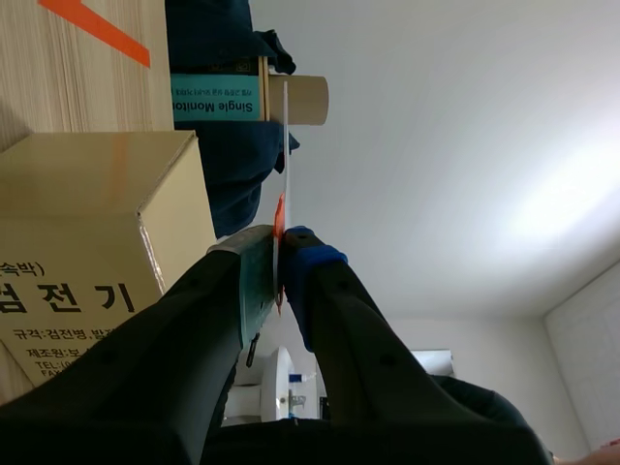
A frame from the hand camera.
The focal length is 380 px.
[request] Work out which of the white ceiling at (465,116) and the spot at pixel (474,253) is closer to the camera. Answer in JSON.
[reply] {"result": "white ceiling at (465,116)"}
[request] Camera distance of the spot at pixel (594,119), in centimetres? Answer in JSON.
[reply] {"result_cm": 118.1}
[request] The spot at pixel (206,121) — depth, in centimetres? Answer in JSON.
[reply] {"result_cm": 55.1}
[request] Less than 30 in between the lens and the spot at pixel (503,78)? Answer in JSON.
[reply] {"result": false}
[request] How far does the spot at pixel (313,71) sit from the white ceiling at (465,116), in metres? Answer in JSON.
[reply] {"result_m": 0.498}
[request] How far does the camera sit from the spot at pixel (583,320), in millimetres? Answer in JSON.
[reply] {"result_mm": 2186}
